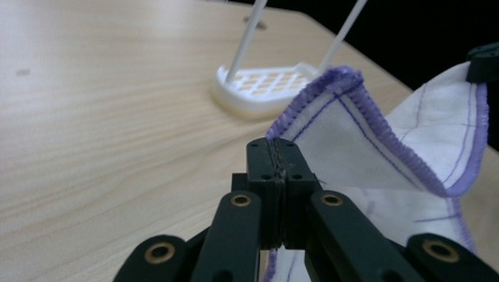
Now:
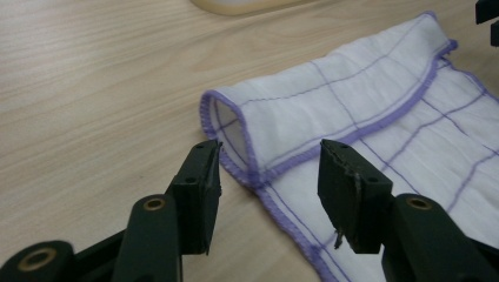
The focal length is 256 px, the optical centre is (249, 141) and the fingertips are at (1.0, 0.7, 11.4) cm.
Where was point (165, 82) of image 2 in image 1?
[195, 190]
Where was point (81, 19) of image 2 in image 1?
[107, 119]
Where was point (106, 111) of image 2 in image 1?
[142, 221]
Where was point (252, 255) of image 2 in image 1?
out of view
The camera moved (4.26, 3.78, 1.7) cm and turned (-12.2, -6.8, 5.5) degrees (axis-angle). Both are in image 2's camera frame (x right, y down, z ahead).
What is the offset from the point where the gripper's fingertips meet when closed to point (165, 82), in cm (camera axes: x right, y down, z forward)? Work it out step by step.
In image 1: (195, 190)
Lens distortion: small
Corrected for the turn = (195, 190) rotated by (12.2, 6.8, -5.5) degrees = (229, 138)
Disparity in x = 229 - 165 = 64 px
Pixels from centre = 229 - 249 = -20 px
Depth = (focal length * move right - pixels from centre * move ahead) / disparity = (256 * 4.26 - (-20) * 1.7) / 64 = (1090.56 - (-34)) / 64 = 1124.56 / 64 = 17.6 cm
Right of the camera = (x - centre x) * depth / focal length = (165 - 249) * 17.6 / 256 = -5.8 cm
Down from the camera = (y - centre y) * depth / focal length = (82 - 141) * 17.6 / 256 = -4.1 cm
Offset = (right, down, depth) - fingertips = (-5.8, -4.1, 17.6) - (1.0, 0.7, 11.4) = (-6.8, -4.8, 6.2) cm
Between the fingers? no
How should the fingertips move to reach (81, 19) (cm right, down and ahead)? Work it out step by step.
In image 1: (107, 119)
Lens distortion: small
Corrected for the turn = (107, 119) rotated by (12.2, 6.8, -5.5) degrees = (136, 77)
Disparity in y = 77 - 19 = 58 px
Pixels from centre = 77 - 141 = -64 px
Depth = (focal length * move down - pixels from centre * move ahead) / disparity = (256 * 3.78 - (-64) * 1.7) / 58 = (967.68 - (-108.8)) / 58 = 1076.48 / 58 = 18.6 cm
Right of the camera: about -12.3 cm
Down from the camera: about -9.0 cm
Offset = (right, down, depth) - fingertips = (-12.3, -9.0, 18.6) - (1.0, 0.7, 11.4) = (-13.3, -9.7, 7.2) cm
Between the fingers? no
